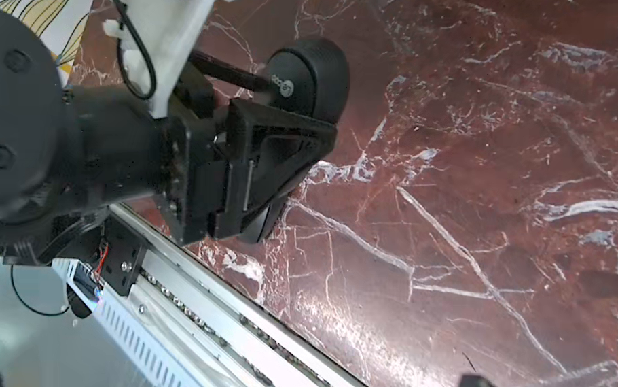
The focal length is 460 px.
Where along the depth axis is the spot at (414, 242), counting from the camera? about 37.3cm
Where along the depth axis is the spot at (580, 258), counting from the camera? about 32.2cm
Where along the depth axis is the spot at (200, 84), counting from the camera? about 22.0cm
Where along the depth axis is the spot at (321, 354), counting from the camera? about 40.6cm
Where along the depth axis is the spot at (316, 369), counting from the camera? about 40.4cm
Where along the depth axis is the spot at (318, 92), counting from the camera? about 26.4cm
the depth at the spot at (180, 49)? about 19.5cm
